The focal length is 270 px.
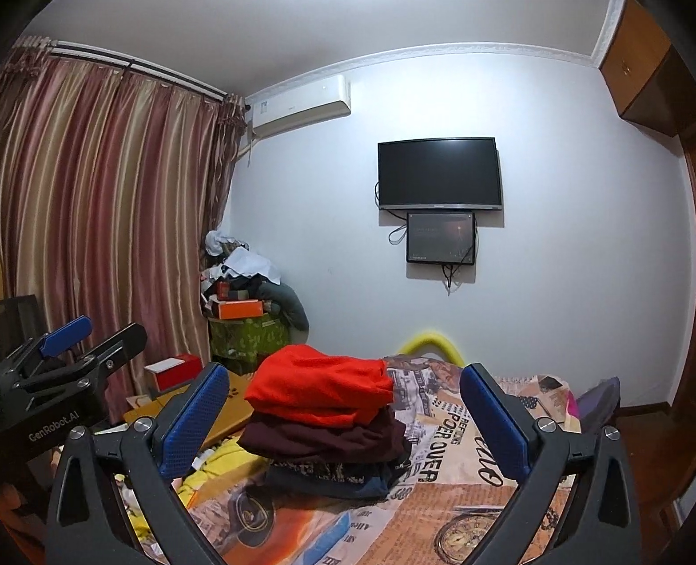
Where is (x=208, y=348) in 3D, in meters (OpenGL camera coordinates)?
(-0.901, -0.421, -1.560)

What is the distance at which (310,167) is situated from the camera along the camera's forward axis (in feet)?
5.729

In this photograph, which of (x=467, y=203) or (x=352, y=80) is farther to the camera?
(x=352, y=80)

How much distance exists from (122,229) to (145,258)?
0.232 m

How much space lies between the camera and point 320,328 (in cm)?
180.2

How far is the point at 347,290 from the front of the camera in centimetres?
170.8

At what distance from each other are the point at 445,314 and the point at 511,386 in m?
0.770

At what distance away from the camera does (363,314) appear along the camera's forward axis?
1680 mm

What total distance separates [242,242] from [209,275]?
43.8 centimetres

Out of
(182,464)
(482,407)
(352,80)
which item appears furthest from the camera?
(352,80)

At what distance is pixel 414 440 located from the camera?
1.883 ft

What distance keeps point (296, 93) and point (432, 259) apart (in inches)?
60.11

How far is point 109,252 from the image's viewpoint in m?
1.044

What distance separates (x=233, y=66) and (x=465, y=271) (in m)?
2.187

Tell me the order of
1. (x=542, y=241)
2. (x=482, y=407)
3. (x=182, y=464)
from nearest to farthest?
(x=182, y=464) < (x=482, y=407) < (x=542, y=241)

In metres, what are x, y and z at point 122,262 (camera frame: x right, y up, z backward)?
(-1.264, 0.124, -1.148)

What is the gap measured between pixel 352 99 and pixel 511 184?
3.839ft

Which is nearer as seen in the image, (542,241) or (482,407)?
(482,407)

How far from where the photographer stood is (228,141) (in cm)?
183.6

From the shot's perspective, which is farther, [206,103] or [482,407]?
[206,103]

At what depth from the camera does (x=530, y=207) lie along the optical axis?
4.002ft

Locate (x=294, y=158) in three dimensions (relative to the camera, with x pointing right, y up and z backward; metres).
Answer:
(-0.377, 0.891, -1.792)

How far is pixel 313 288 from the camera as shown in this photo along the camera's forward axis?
1.797 metres
